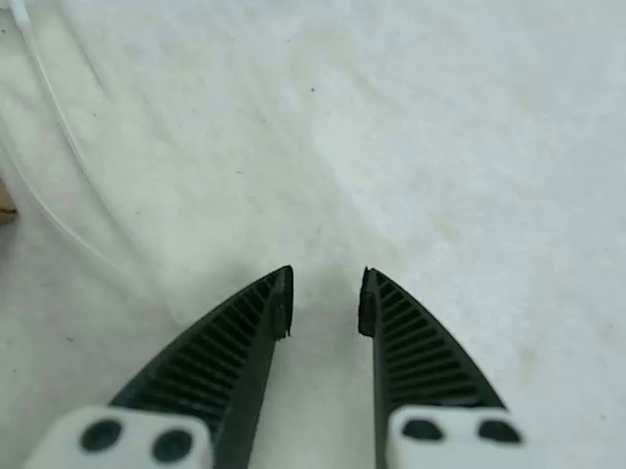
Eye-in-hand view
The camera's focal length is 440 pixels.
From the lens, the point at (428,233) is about 0.15 m away.
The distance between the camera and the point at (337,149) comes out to 0.15 m.
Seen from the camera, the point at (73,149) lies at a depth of 0.16 m.
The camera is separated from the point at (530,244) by 0.14 m.
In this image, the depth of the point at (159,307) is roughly 0.15 m.
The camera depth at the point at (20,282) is 0.15 m.
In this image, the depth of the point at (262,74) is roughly 0.15 m.
